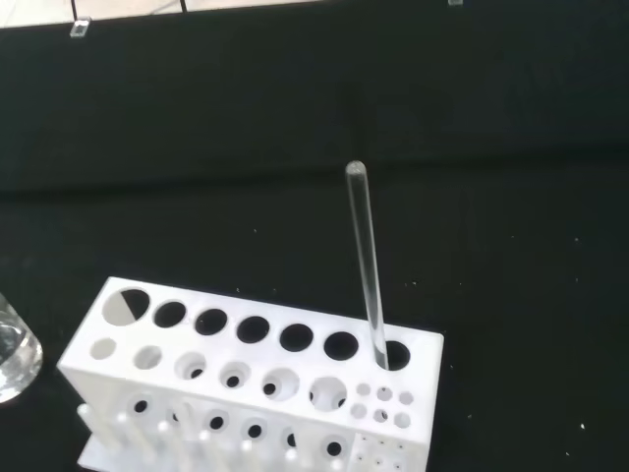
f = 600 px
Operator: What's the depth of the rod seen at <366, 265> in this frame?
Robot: Roughly 11.1 inches.
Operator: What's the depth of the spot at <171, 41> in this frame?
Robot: Roughly 30.4 inches.
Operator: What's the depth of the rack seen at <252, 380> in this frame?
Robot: Roughly 13.9 inches.
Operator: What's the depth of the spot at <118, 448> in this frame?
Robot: Roughly 16.3 inches.
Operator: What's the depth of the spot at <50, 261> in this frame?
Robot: Roughly 21.3 inches.
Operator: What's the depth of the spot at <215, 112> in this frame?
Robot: Roughly 26.4 inches.
